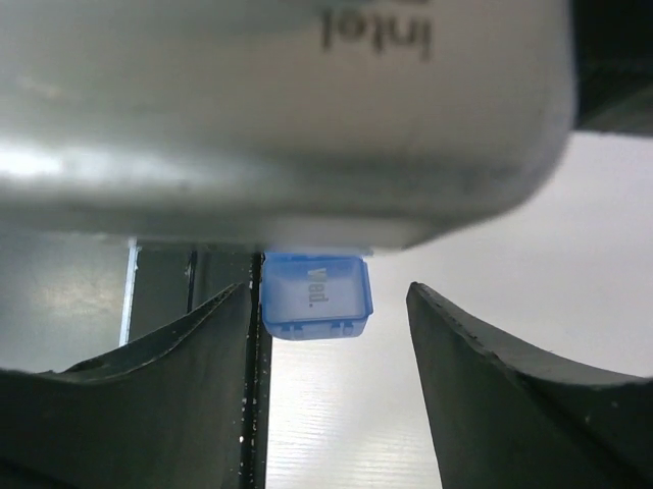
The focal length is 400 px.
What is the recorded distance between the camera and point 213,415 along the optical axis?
10.7cm

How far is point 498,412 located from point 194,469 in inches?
2.72

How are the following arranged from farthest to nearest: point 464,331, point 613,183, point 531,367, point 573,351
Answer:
point 613,183 → point 573,351 → point 464,331 → point 531,367

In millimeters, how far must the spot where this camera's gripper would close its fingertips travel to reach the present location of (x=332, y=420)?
231

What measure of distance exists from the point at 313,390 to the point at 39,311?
29.1 centimetres

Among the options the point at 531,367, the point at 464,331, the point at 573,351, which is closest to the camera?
the point at 531,367

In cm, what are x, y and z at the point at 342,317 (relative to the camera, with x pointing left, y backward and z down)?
(-0.4, -15.0, 2.6)

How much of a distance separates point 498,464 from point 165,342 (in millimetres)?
73

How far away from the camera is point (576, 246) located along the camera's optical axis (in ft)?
1.105

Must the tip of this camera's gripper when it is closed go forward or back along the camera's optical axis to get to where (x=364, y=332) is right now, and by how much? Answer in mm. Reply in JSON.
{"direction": "forward", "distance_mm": 200}

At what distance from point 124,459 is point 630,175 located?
415 mm

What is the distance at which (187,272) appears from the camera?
0.381m

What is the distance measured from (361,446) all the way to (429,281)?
0.151 m

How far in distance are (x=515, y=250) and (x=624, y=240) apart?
3.49 inches

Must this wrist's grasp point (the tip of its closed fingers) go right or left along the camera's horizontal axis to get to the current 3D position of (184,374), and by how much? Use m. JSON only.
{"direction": "left", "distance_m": 0.031}

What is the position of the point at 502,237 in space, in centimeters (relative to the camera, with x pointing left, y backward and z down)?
(-15.0, -34.8, -0.8)

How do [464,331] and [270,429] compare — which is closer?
[464,331]

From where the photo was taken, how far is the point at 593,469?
5.1 centimetres

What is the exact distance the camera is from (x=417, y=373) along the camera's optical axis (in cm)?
33.6

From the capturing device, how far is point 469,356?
0.086m

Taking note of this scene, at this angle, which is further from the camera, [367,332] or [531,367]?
[367,332]

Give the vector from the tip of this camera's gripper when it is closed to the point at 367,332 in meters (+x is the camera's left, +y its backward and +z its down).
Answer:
(-0.033, -0.200, 0.058)

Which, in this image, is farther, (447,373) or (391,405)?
(391,405)

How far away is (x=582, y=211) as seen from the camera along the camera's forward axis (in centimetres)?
34.2

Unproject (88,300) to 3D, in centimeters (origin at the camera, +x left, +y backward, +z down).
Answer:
(24.1, -39.2, 5.3)

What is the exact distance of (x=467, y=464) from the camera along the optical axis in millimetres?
88

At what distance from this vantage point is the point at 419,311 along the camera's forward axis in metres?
0.134
